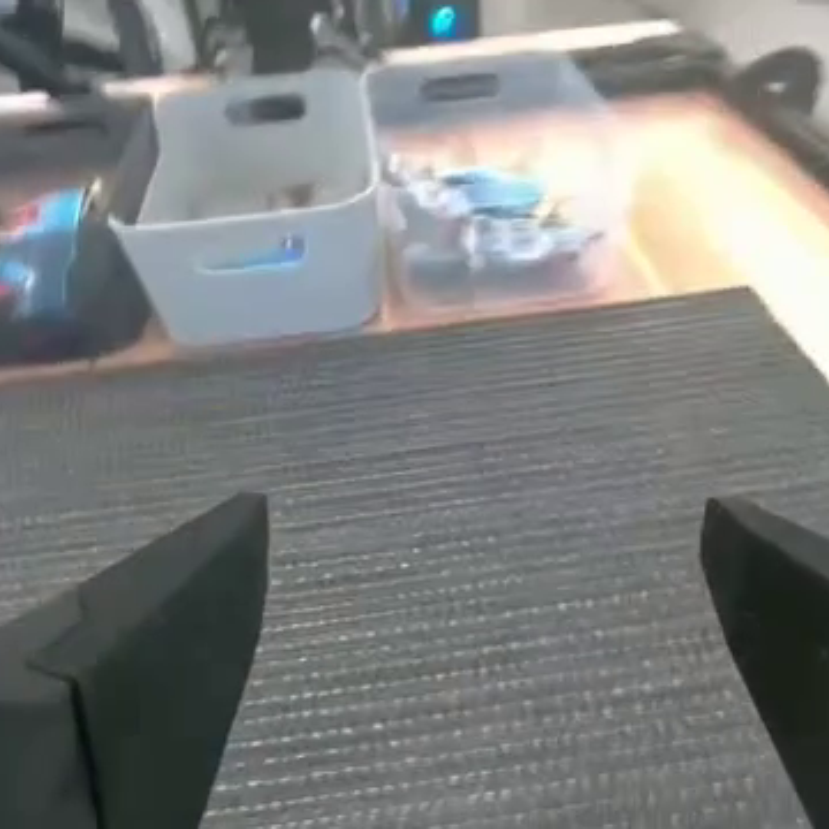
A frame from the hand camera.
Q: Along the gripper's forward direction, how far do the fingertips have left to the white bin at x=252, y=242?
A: Approximately 0.279 m
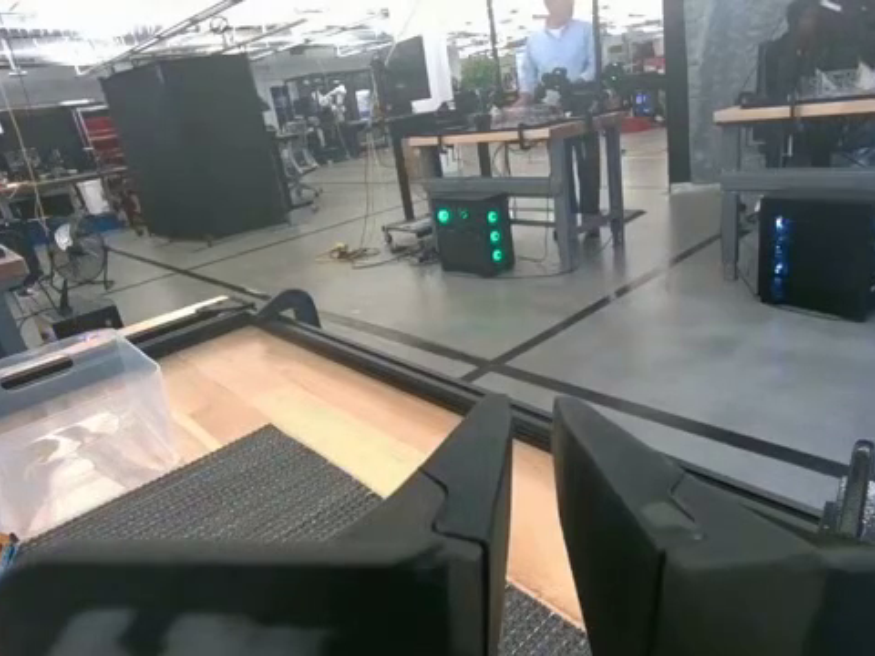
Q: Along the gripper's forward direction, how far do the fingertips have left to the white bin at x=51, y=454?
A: Approximately 0.252 m
